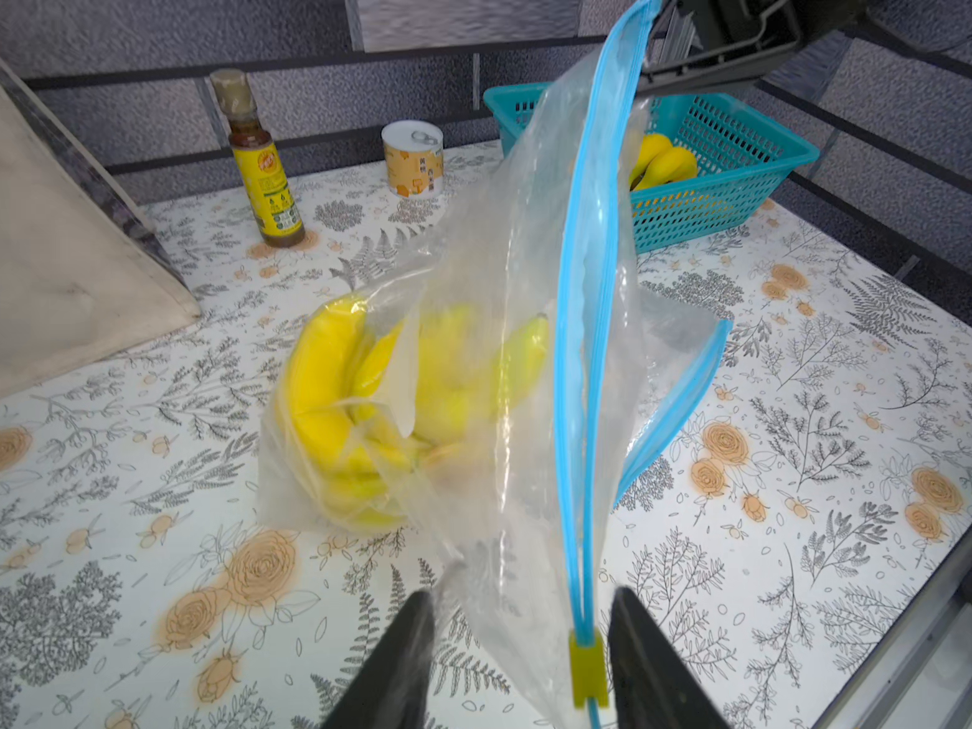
Is the slider at pixel <589, 668> to the gripper's left or to its right?
right
how far away is the slider at pixel <589, 668> from the camera in this shot
Report lengths in m. Round it. Number only.
0.08
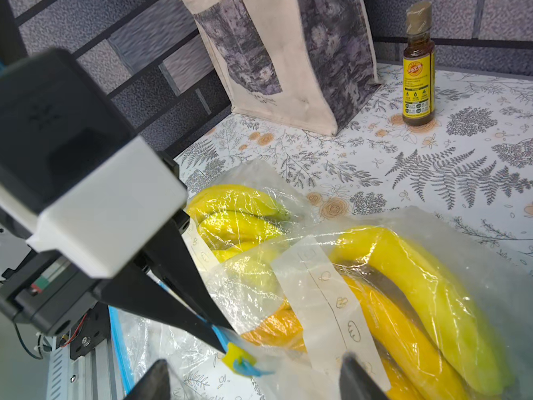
Is the bananas at pixel <423, 293> to the gripper's left or to its right?
right
how far away is the bananas at pixel <423, 293> from the camera in this shot
Report lengths in m. Round it. Number only.
0.21
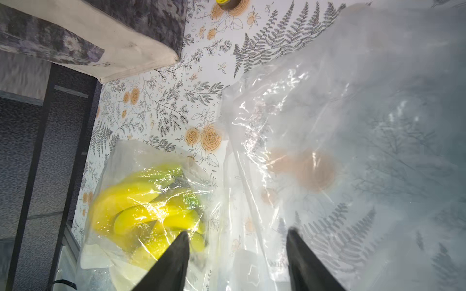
Is the bananas at pixel <130, 201> to the gripper's left or to its right?
left
how far away is the bananas at pixel <130, 201> from the camera in this shot
Report lengths in m. Round it. Number only.
0.20
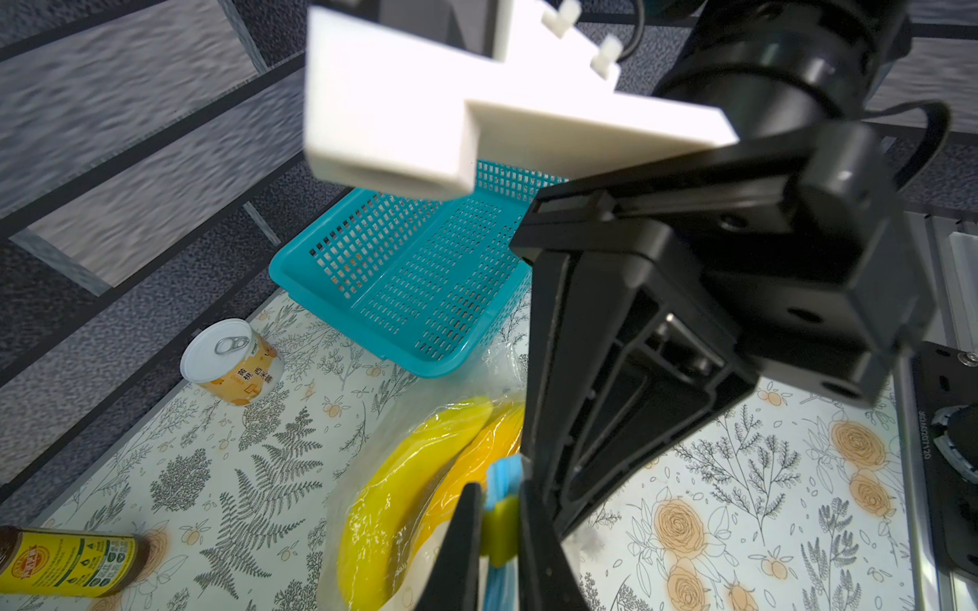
how far away is the tiny slider at pixel <503, 523> from the camera in this shot
Report lengths in m. Round it. Number only.
0.09
